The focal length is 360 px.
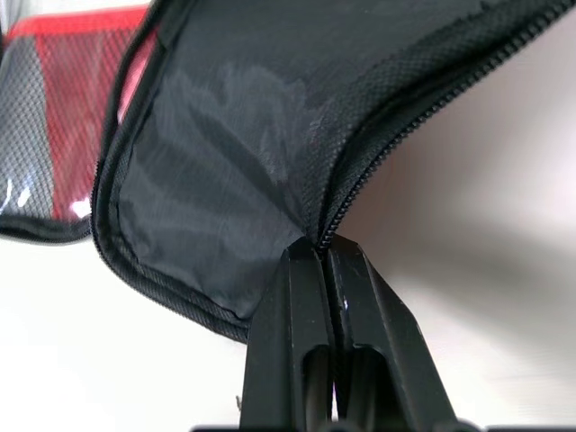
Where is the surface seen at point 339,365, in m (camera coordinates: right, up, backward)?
(0.010, -0.027, -0.064)

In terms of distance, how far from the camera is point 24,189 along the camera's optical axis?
0.188m

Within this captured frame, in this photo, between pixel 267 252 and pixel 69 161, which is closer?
pixel 267 252

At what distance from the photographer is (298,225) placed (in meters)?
0.104

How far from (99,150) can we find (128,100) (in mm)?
29

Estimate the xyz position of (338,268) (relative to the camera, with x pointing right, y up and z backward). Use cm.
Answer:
(1.2, -1.1, -7.5)

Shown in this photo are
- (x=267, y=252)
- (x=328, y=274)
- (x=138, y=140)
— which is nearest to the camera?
(x=328, y=274)

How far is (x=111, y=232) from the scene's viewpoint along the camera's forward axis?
6.35 inches

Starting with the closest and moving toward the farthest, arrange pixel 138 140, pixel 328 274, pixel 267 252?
pixel 328 274
pixel 267 252
pixel 138 140

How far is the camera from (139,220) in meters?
0.155

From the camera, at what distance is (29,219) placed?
187 millimetres

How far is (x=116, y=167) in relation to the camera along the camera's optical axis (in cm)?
17.0

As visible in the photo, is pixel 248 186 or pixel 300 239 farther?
pixel 248 186

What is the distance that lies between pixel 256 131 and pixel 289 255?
6.2cm

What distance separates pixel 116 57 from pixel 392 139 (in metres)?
0.164

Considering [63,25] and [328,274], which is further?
[63,25]

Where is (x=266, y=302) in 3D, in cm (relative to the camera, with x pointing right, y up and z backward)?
(-0.3, -1.7, -6.9)

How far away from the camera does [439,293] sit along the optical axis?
0.128 metres

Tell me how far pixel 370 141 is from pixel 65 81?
0.598 feet

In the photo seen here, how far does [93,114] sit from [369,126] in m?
0.159

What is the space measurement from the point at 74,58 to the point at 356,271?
0.194m

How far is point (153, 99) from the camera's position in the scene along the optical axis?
16.7 cm

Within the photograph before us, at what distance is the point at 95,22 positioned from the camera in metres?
0.186
